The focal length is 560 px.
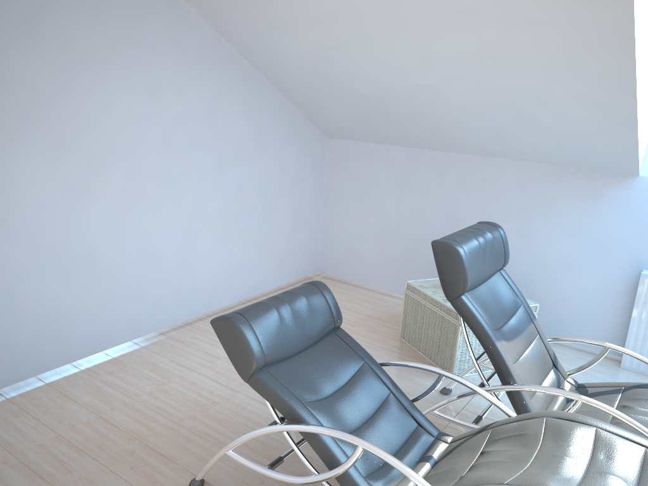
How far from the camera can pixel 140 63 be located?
3.84 metres

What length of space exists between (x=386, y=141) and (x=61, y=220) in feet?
9.82

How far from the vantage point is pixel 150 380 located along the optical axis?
12.4ft

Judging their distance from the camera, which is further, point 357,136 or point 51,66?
point 357,136

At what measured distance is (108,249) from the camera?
393 cm

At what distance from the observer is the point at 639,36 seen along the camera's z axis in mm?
2908

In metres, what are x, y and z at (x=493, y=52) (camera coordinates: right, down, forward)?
(1.01, -1.13, 3.35)

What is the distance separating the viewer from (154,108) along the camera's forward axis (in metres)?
4.00

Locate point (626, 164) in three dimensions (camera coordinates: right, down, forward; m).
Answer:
(2.23, -0.58, 4.15)

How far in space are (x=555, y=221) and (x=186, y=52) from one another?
10.6ft

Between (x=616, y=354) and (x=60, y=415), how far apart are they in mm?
4132

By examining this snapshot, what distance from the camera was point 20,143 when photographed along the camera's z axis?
10.8ft

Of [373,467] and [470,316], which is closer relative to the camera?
[373,467]

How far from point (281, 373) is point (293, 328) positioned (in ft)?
0.85

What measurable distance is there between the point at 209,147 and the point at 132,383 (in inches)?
75.0

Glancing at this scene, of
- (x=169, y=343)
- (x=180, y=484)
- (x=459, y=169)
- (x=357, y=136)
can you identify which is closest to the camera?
(x=180, y=484)

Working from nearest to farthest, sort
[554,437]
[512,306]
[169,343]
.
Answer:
[554,437] → [512,306] → [169,343]

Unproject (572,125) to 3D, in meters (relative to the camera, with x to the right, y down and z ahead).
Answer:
(1.71, -0.81, 3.87)

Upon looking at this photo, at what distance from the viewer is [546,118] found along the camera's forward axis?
153 inches

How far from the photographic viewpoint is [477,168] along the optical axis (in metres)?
4.96

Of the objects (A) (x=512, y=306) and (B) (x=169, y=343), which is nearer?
(A) (x=512, y=306)

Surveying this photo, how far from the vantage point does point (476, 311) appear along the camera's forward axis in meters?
2.91

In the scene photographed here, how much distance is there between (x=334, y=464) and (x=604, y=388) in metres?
1.74
